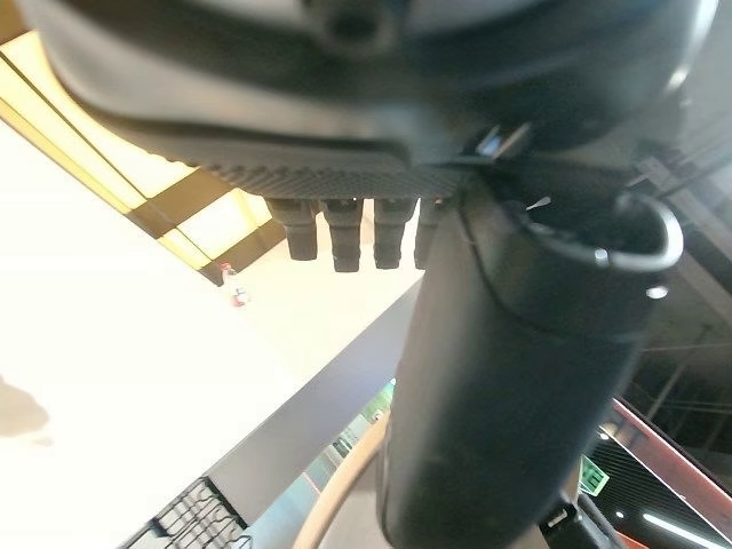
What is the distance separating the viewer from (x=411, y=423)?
0.081 m

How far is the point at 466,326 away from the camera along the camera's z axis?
0.211ft

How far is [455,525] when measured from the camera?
0.093 m

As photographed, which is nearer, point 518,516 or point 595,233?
point 595,233

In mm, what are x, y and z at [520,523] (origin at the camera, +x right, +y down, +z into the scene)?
(37, 60, 90)

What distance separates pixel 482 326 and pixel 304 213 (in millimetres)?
77

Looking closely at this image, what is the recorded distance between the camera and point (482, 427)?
72mm

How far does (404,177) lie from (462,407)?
47 mm

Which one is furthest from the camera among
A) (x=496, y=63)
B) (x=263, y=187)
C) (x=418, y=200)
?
(x=418, y=200)

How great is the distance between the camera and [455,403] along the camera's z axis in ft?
0.233

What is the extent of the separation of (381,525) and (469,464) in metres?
0.051

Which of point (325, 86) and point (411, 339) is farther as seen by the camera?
point (411, 339)

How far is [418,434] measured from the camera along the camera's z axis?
3.16 inches

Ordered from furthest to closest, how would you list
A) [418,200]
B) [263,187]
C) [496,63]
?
[418,200] > [263,187] > [496,63]

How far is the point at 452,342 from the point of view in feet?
0.220

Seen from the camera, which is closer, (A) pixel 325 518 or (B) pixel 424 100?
(B) pixel 424 100

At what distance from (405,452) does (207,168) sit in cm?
7.6

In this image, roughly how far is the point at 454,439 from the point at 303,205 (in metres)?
0.080

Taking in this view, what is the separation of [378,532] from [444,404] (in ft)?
0.272

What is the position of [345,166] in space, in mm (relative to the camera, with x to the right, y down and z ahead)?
(-6, -21, 60)

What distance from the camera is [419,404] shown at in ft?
0.254

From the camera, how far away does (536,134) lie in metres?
0.052

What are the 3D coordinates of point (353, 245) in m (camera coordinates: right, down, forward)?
(-0.011, -0.019, 0.149)
